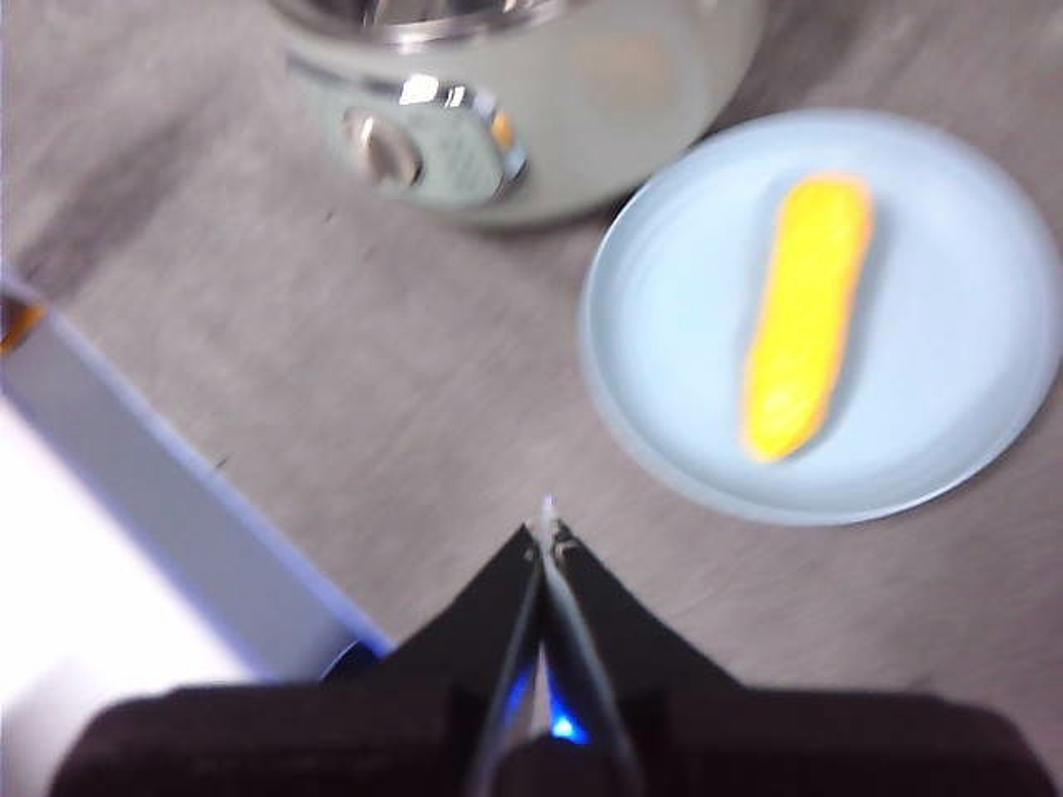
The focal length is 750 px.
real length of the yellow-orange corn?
~13.1cm
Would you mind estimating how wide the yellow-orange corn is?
~3.8cm
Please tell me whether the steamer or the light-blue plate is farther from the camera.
the light-blue plate
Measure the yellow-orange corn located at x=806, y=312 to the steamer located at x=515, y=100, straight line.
~15.2cm
